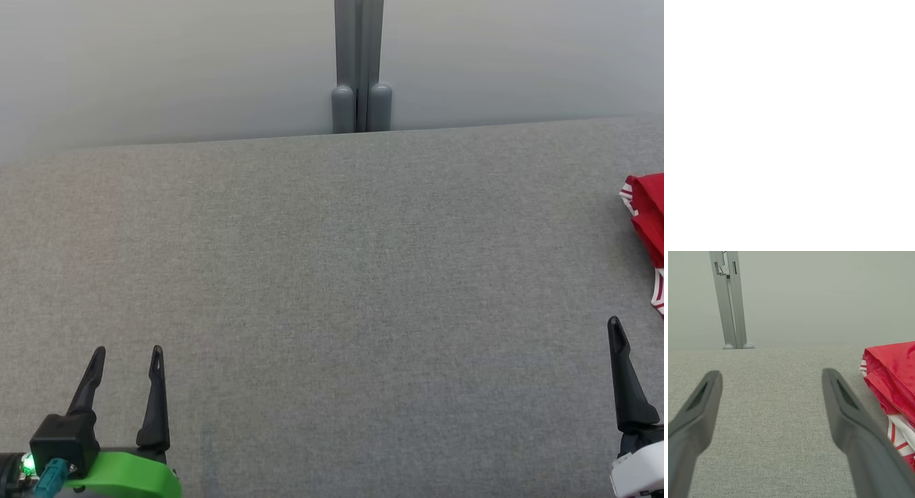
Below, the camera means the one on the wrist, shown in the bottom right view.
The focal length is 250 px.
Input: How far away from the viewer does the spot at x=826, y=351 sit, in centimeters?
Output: 50.3 cm
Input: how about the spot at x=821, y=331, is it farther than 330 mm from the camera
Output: Yes
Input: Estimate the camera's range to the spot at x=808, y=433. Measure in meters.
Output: 0.312 m
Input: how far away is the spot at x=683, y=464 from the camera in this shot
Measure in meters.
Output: 0.068 m
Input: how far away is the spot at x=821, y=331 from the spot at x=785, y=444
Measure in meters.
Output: 0.558 m
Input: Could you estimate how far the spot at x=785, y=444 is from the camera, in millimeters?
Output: 298 mm
